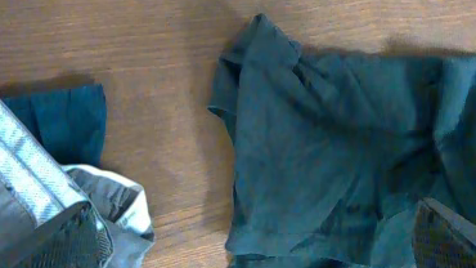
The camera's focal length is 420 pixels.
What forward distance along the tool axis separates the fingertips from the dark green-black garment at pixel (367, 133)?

Roughly 29.5 centimeters ahead of the tips.

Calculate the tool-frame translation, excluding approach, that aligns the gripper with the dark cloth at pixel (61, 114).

The in-plane displacement from the gripper axis to the dark cloth at pixel (61, 114) amounts to 17.2 centimeters to the left and 11.8 centimeters down.

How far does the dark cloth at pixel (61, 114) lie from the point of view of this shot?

Close to 36.2 centimeters.

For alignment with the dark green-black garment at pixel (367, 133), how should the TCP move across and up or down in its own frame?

In the tool frame, pointing the fingers straight at the dark green-black garment at pixel (367, 133) calls for a shift of 11.4 centimeters to the right and 17.6 centimeters down.

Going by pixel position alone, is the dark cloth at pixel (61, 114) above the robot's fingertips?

Yes.

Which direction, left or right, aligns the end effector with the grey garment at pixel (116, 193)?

Left.

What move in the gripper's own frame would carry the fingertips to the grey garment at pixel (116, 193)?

The hand-frame displacement from the fingertips to the grey garment at pixel (116, 193) is 12.3 centimeters to the left, 18.1 centimeters down and 20.9 centimeters forward.

